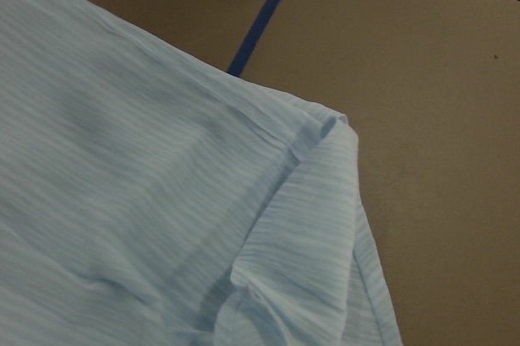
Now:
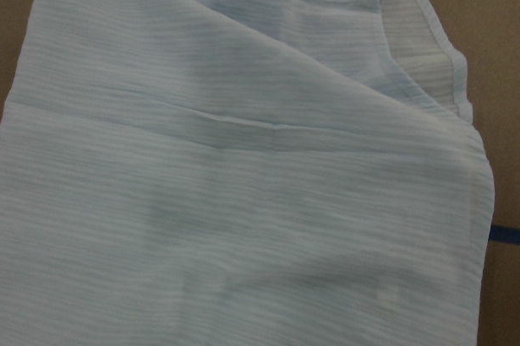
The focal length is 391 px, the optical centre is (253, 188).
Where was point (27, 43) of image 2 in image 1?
out of view
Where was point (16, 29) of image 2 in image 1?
out of view
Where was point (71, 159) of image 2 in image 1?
out of view
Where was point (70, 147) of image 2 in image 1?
out of view
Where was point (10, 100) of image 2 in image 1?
out of view
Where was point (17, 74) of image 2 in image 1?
out of view
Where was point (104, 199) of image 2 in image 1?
out of view
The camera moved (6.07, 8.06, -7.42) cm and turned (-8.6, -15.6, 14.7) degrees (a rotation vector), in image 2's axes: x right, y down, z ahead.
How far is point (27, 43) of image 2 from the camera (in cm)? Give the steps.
Same point in image 1: out of view, so can't triangulate
Depth by eye ≈ 35.1 cm
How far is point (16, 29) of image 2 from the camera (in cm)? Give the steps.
Same point in image 1: out of view, so can't triangulate
Depth by eye ≈ 36.0 cm
